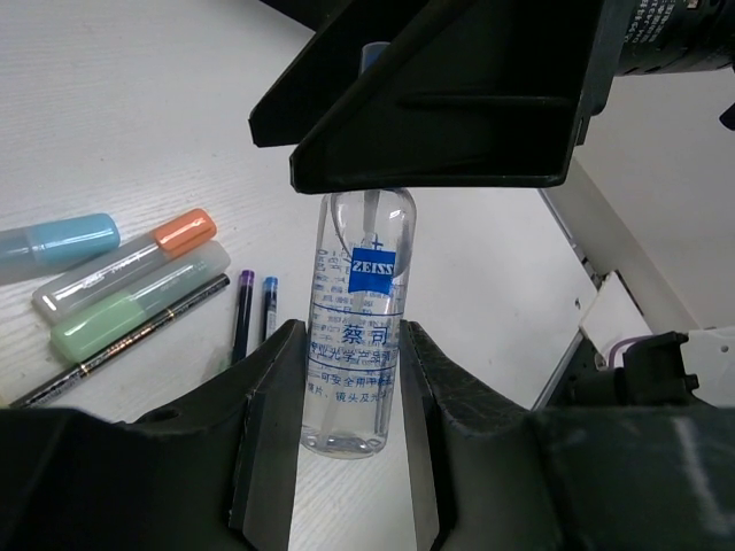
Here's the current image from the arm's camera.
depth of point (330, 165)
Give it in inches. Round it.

Roughly 5in

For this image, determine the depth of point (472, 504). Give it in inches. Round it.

Roughly 2in

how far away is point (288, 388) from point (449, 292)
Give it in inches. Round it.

Roughly 15in

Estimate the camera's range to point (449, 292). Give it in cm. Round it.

Roughly 47cm

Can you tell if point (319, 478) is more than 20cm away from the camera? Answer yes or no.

Yes

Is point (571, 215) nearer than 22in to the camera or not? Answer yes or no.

No

